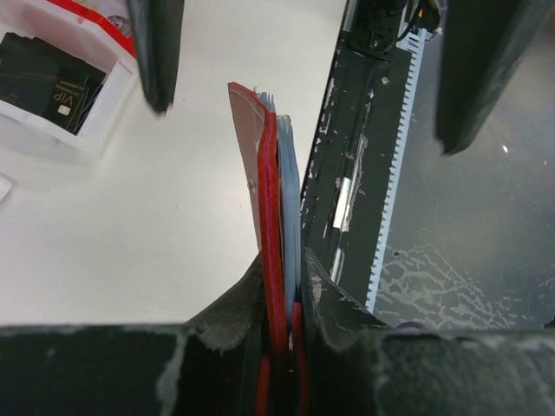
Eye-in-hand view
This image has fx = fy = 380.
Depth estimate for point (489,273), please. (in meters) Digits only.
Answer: 0.531
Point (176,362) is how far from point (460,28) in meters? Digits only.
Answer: 0.118
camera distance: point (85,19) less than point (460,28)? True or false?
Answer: false
